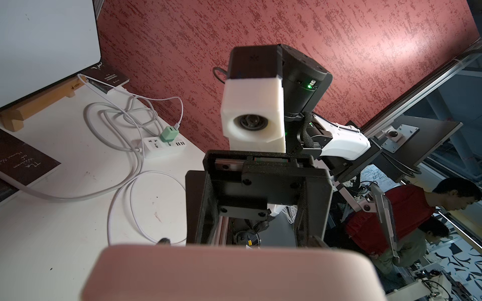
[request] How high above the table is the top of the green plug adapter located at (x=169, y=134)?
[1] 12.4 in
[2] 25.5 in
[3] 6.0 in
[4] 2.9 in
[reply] 4
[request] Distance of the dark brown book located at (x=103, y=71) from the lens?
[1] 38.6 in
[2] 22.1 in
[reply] 2
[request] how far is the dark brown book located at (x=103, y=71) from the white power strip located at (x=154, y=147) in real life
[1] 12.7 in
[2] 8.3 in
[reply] 1
